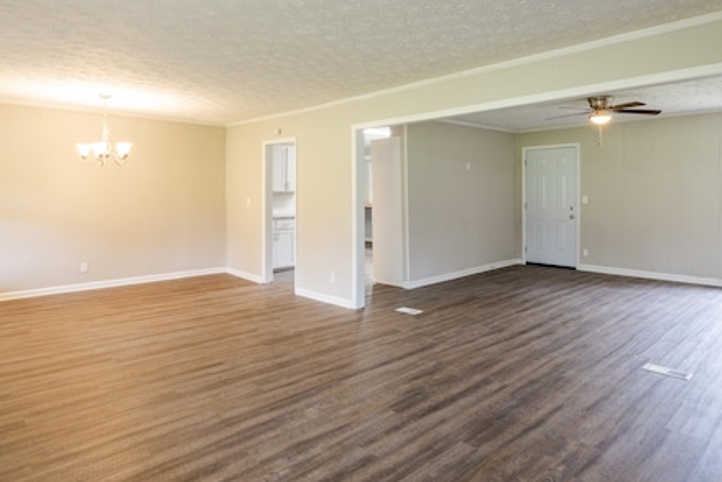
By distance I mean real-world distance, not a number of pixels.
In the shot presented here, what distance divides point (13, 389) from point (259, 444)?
2107 mm

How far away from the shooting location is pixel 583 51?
10.6 feet

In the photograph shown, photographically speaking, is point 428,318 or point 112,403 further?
point 428,318

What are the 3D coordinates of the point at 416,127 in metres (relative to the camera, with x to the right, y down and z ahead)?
(0.85, -1.71, 6.60)

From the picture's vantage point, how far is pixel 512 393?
10.7 feet

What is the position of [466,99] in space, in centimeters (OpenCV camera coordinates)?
(99, -132, 406)

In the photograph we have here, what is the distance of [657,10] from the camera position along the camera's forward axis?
8.57 ft

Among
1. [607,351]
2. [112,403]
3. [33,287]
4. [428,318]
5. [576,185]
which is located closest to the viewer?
[112,403]

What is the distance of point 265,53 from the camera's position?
362 centimetres

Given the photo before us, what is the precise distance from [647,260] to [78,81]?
8.12 m

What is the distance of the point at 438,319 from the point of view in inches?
200

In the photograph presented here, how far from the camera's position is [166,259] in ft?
24.6

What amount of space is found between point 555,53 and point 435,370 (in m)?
2.70

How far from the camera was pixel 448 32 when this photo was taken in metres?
3.06

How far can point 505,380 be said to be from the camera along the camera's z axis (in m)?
3.49

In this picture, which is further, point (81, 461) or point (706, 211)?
point (706, 211)

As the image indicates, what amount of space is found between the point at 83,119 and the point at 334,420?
5.88 metres

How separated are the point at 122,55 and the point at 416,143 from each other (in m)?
4.02

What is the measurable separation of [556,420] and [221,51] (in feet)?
11.9

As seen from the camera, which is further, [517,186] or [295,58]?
[517,186]

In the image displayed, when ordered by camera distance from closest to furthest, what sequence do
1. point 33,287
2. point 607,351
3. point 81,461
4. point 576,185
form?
point 81,461
point 607,351
point 33,287
point 576,185

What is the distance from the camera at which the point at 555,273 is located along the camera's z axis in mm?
7538

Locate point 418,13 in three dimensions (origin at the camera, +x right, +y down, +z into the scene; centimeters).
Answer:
(37, -146, 277)
